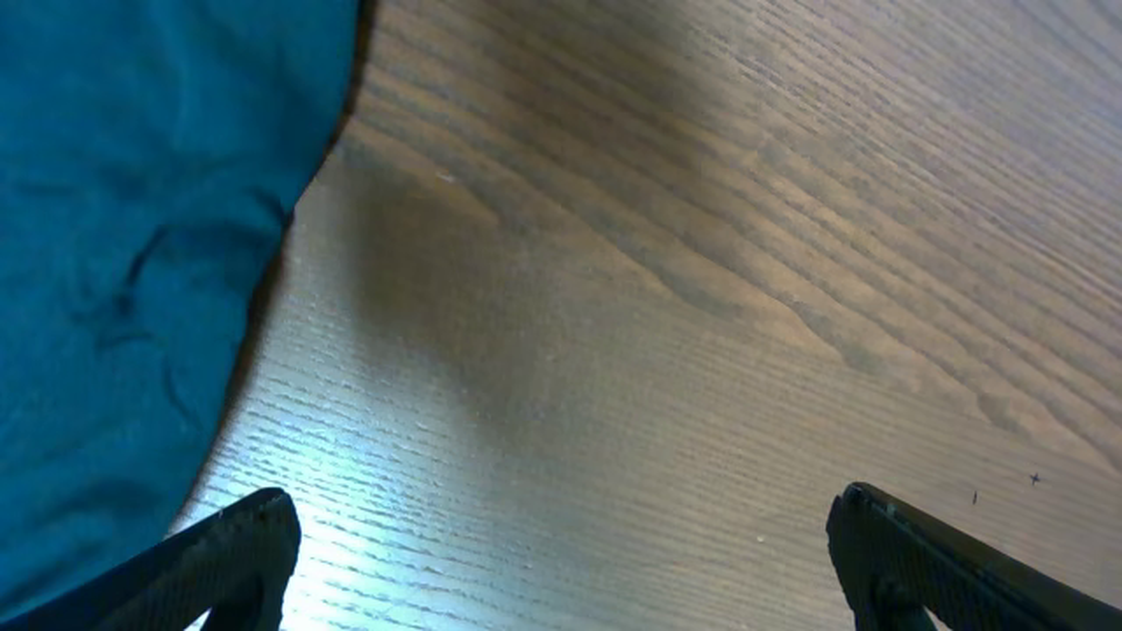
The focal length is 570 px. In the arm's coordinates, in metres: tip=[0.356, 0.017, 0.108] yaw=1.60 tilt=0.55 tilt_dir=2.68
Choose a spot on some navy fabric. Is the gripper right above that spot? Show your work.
Navy fabric: pixel (172, 95)
Going straight down, the gripper lands at: (473, 413)
Offset right in the image ≈ -0.091 m
Offset up in the image ≈ 0.098 m
Image right, in the arm's axes = (cos(yaw), sin(yaw)) = (cos(1.60), sin(1.60)) = (-0.029, 1.000)
Image up, in the arm's axes = (-sin(yaw), cos(yaw)) = (-1.000, -0.029)
Move = offset right × image right + offset up × image up = -0.091 × (-0.029, 1.000) + 0.098 × (-1.000, -0.029) = (-0.095, -0.094) m
Goal = tip + move = (0.356, 0.017) + (-0.095, -0.094) = (0.261, -0.077) m
Distance to move = √((-0.095)² + (-0.094)²) = 0.134 m
Lined up (within 0.02 m)? 0.134 ≥ 0.02, so no
